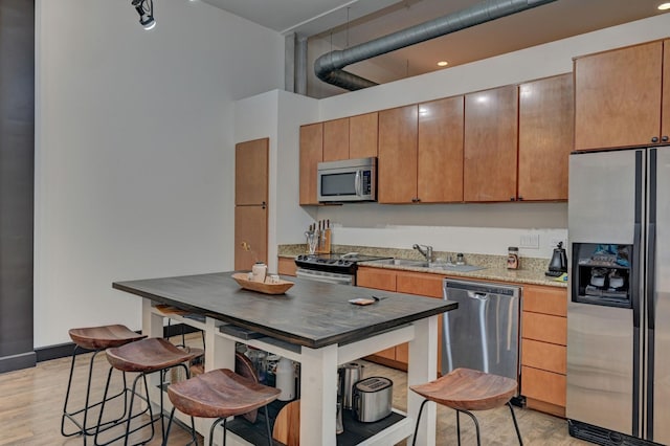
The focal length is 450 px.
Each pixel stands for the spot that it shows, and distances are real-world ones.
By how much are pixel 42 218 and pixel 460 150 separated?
3.50 meters

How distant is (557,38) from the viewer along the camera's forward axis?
5352mm

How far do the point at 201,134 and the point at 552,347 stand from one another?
384 centimetres

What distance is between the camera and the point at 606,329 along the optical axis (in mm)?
2568

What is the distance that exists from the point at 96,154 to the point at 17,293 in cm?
133

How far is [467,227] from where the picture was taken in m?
4.00

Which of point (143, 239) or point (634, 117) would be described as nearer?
point (634, 117)

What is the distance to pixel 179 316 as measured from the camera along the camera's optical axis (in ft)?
8.38

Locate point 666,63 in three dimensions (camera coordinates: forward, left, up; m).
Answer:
(2.44, -1.80, 0.87)

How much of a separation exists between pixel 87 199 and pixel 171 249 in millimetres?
916

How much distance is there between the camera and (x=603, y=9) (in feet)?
15.0

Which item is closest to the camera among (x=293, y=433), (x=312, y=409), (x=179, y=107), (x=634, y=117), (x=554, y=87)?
(x=312, y=409)

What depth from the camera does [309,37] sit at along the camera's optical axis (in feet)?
18.4

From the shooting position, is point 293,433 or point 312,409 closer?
point 312,409

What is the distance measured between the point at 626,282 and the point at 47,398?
3749 mm

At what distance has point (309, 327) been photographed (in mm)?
1742

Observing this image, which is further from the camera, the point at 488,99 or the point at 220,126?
the point at 220,126

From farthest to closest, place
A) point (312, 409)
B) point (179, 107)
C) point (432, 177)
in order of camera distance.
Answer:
point (179, 107) → point (432, 177) → point (312, 409)

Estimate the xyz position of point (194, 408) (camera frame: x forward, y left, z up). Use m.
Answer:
(1.63, 0.51, -0.67)

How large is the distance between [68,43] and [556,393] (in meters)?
4.63

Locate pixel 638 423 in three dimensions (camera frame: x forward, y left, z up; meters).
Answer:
(2.47, -1.67, -1.10)

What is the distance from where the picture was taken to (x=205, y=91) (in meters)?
4.82

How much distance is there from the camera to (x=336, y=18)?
4.99m
